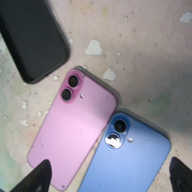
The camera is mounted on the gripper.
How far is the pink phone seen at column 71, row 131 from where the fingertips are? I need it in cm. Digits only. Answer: 8.4
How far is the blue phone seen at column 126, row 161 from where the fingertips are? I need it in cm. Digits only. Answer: 6.1
